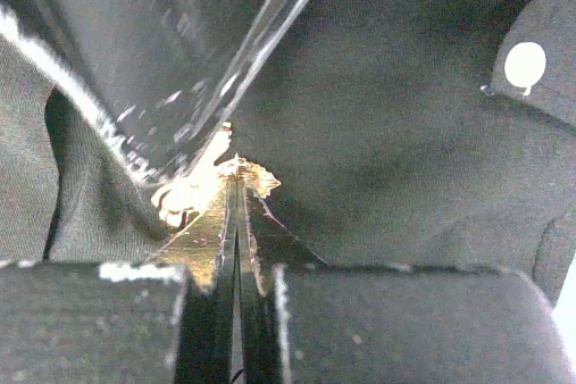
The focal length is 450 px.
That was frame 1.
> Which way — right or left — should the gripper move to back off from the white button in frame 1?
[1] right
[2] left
[2]
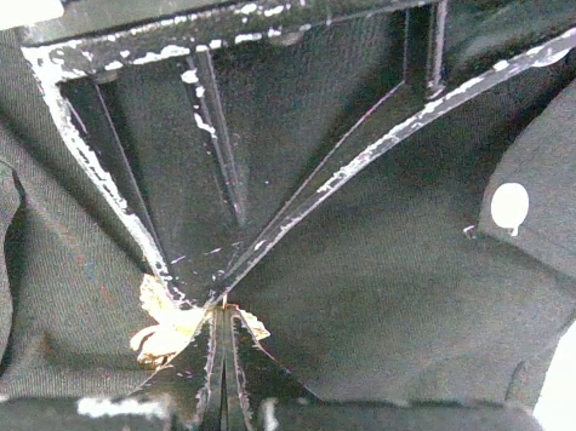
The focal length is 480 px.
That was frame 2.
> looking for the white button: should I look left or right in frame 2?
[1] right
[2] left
[1]
